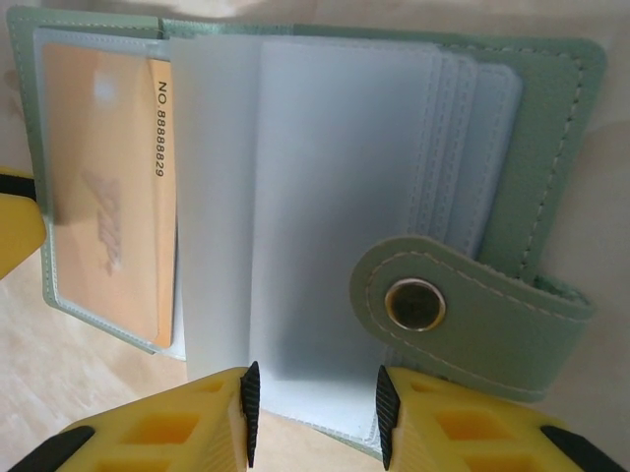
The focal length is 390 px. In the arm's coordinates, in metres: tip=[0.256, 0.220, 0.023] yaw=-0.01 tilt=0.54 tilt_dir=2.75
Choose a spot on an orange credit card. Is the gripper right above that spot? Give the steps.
Orange credit card: at (108, 110)
Going straight down, the gripper lands at: (327, 375)
Gap right in the image ~ -0.069 m
Gap up in the image ~ 0.066 m
Image right, in the arm's axes = (cos(yaw), sin(yaw)) = (cos(-0.01), sin(-0.01)) = (1.000, -0.010)
Image up, in the arm's axes = (-sin(yaw), cos(yaw)) = (0.010, 1.000)
Move = gap right * image right + gap up * image up = -0.069 * (1.000, -0.010) + 0.066 * (0.010, 1.000) = (-0.068, 0.067) m
Target = tip + move = (0.256, 0.220) + (-0.068, 0.067) = (0.188, 0.287) m
Length of the move = sqrt((-0.068)**2 + 0.067**2) = 0.095 m
Lined up (within 0.02 m)? 0.095 >= 0.02, so no
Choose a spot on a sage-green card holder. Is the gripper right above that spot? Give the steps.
Sage-green card holder: at (499, 326)
Going straight down, the gripper lands at: (327, 375)
Gap right in the image ~ 0.038 m
Gap up in the image ~ 0.026 m
Image right, in the arm's axes = (cos(yaw), sin(yaw)) = (cos(-0.01), sin(-0.01)) = (1.000, -0.010)
Image up, in the arm's axes = (-sin(yaw), cos(yaw)) = (0.010, 1.000)
Move = gap right * image right + gap up * image up = 0.038 * (1.000, -0.010) + 0.026 * (0.010, 1.000) = (0.038, 0.026) m
Target = tip + move = (0.256, 0.220) + (0.038, 0.026) = (0.294, 0.246) m
Length of the move = sqrt(0.038**2 + 0.026**2) = 0.046 m
Lined up (within 0.02 m)? 0.046 >= 0.02, so no
